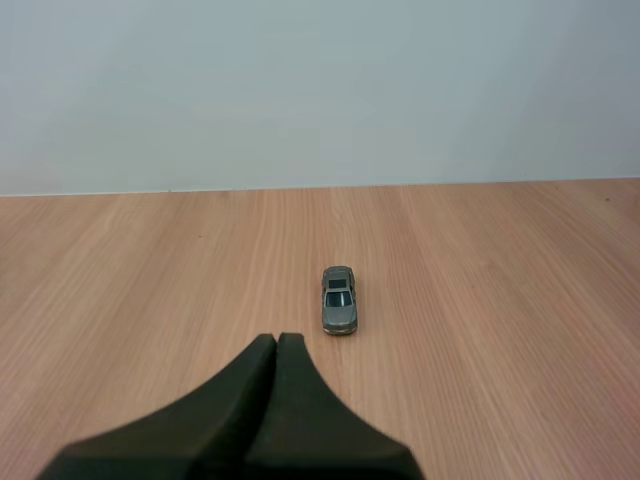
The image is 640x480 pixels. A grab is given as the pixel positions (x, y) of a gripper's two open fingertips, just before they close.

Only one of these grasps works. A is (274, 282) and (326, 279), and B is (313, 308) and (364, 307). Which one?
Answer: B

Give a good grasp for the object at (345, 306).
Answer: [[309, 305], [368, 304]]

